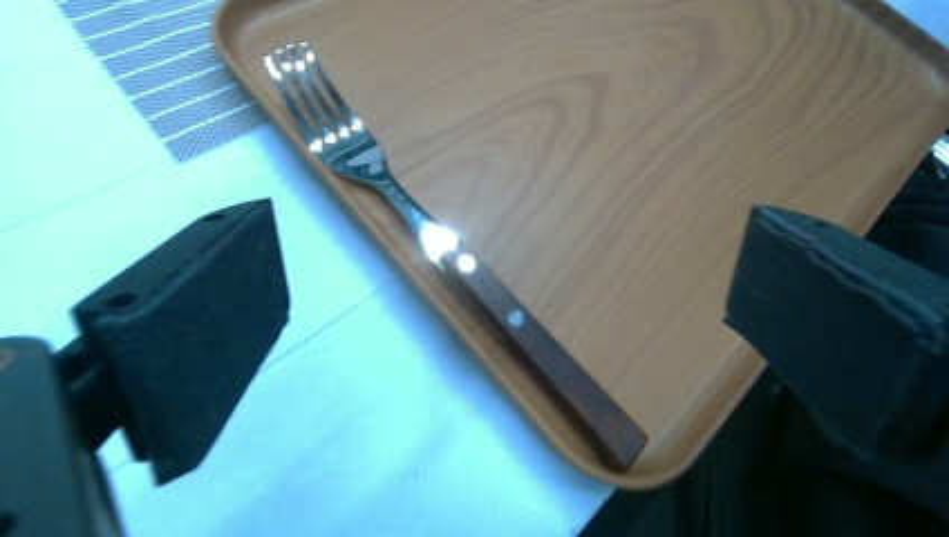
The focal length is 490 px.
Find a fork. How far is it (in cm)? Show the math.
Pixel: (343, 146)
Edges: (271, 54), (626, 466)
Size in the image = √((626 - 271)² + (466 - 54)²) = 544 px
Real size ≈ 21.9 cm
Depth = focal length × real size / size in the image = 490 × 21.9 / 544 = 19.7 cm
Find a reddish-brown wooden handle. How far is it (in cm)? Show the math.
Pixel: (607, 428)
Edges: (443, 256), (634, 457)
Size in the image = √((634 - 443)² + (457 - 256)²) = 277 px
Real size ≈ 9.8 cm
Depth = focal length × real size / size in the image = 490 × 9.8 / 277 = 17.3 cm
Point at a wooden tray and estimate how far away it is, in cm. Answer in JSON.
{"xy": [592, 128], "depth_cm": 23.3}
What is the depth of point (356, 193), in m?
0.193
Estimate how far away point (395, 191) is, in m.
0.193
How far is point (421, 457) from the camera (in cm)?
15.8
